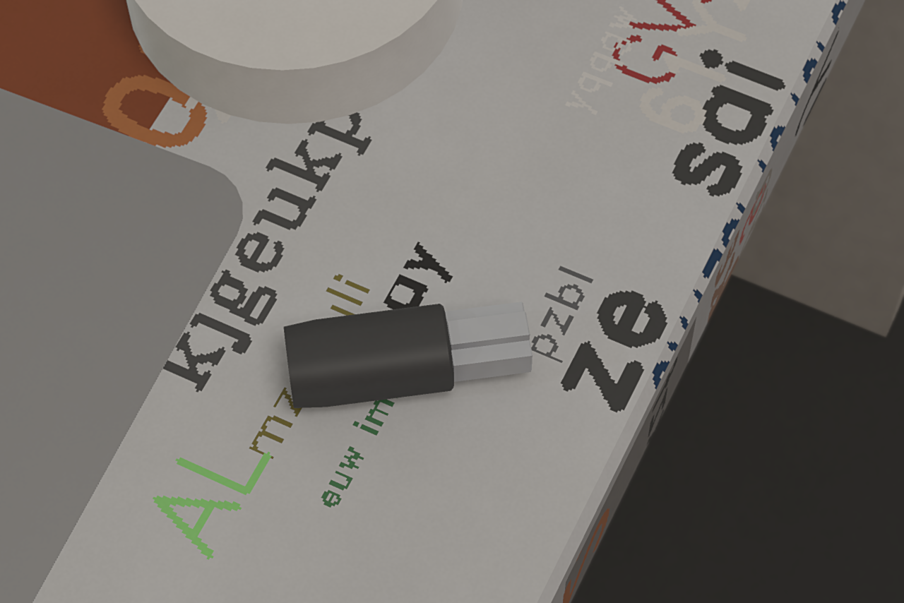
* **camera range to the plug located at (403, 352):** 16.4 inches
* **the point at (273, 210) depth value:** 17.6 inches
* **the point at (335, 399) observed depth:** 16.5 inches
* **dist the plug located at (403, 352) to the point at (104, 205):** 2.9 inches
